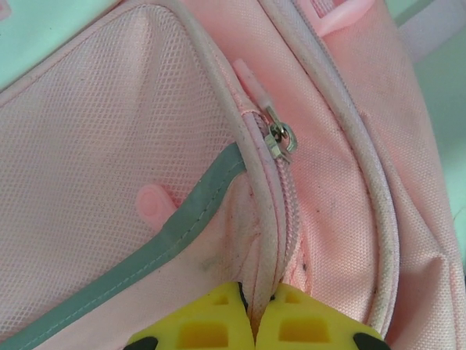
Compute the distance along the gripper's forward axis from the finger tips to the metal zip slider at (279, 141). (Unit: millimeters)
I'd say 18 millimeters.
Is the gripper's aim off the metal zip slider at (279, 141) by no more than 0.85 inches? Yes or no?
No.
